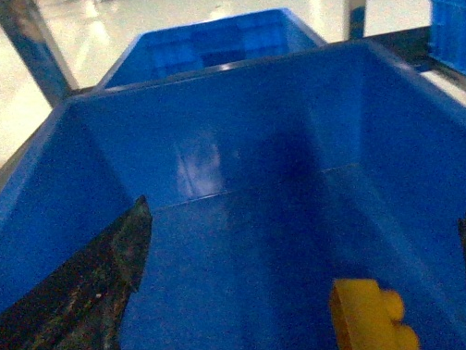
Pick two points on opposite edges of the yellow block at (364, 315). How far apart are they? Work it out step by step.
Actual size ≈ 5.5 cm
Edge pixels: (332, 315), (403, 315)
Size in pixels = 403 − 332 = 71 px
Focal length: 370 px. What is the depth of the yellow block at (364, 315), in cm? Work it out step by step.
Depth = focal length × actual size ÷ size in pixels = 370 × 5.5 ÷ 71 = 28.7 cm
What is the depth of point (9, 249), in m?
0.25
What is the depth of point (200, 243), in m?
0.43
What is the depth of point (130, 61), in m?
0.66
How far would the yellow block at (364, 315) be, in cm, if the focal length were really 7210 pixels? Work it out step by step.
Depth = focal length × actual size ÷ size in pixels = 7210 × 5.5 ÷ 71 = 558.5 cm
